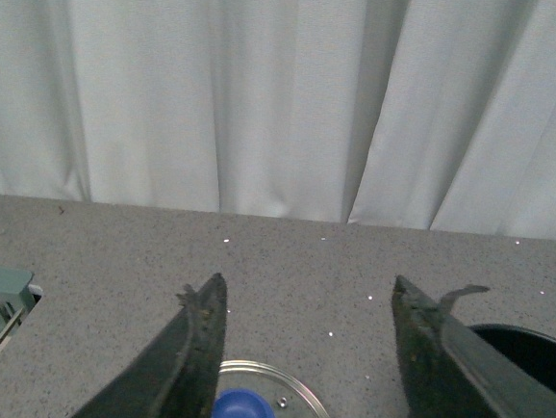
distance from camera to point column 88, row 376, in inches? 13.9 in
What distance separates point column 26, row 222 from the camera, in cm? 54.4 cm
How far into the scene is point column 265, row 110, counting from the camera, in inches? 19.7 in
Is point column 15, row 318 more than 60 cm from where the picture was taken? no
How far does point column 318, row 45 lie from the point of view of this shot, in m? 0.443 m
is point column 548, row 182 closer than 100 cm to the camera yes
